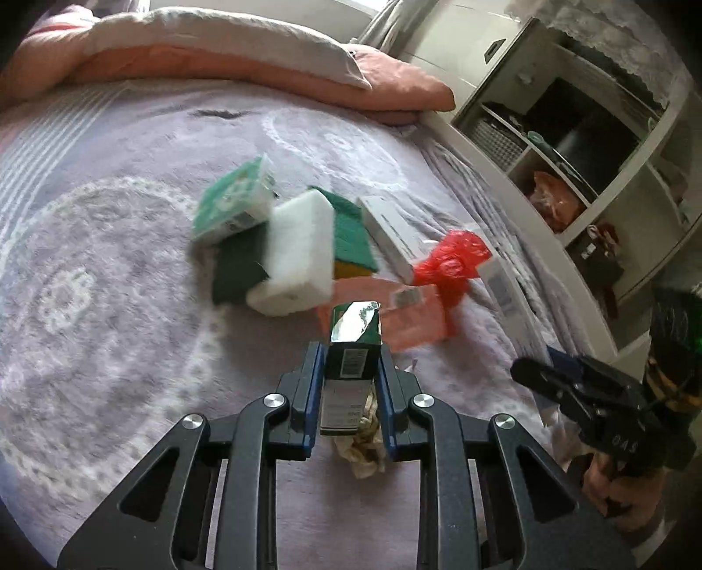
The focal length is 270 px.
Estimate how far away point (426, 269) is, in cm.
25.4
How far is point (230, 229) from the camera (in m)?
0.179
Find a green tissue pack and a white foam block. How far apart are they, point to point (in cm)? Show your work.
Green tissue pack: pixel (237, 202), depth ≈ 16.4 cm
White foam block: pixel (298, 258), depth ≈ 16.6 cm
Gap across the image ≈ 5.8 cm
Depth gap = 16.6 - 16.4 = 0.2 cm
Straight-line distance = sqrt(gap across the image^2 + depth gap^2) = sqrt(5.8^2 + 0.2^2) = 5.8 cm
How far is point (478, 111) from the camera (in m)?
1.052
